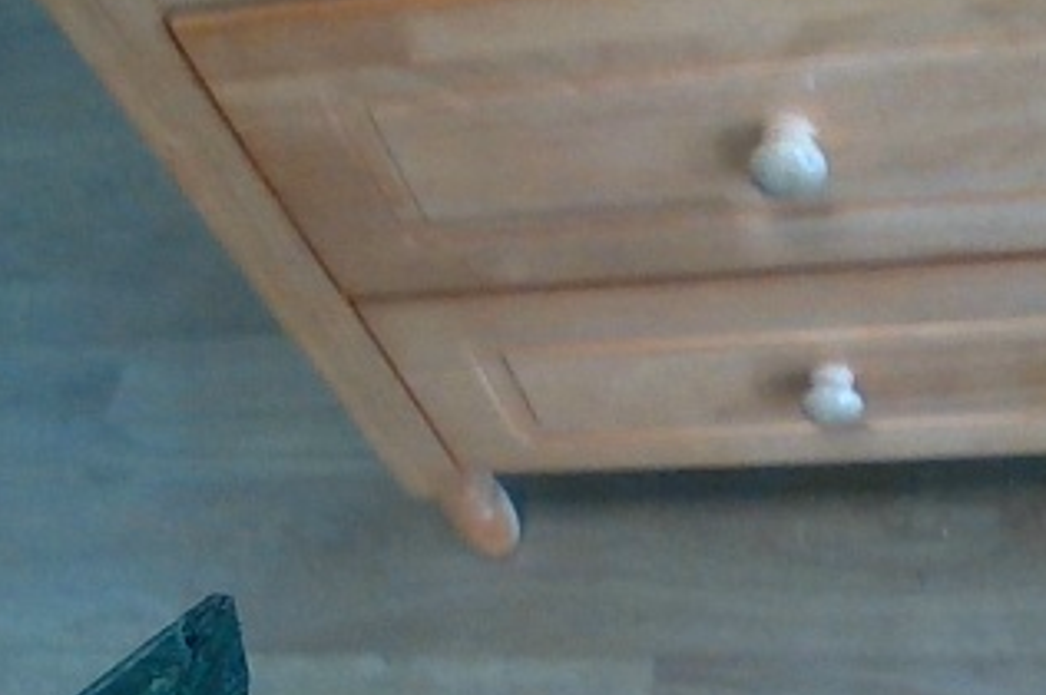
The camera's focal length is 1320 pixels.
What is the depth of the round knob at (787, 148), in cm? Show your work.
Physical size ≈ 2.6 cm
Edges: (787, 117), (787, 200)
Size in pixels = 200 − 117 = 83 px
Depth = focal length × physical size ÷ size in pixels = 1320 × 2.6 ÷ 83 = 41.3 cm
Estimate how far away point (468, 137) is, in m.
0.44
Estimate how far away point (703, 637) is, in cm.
68.6
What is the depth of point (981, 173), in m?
0.44
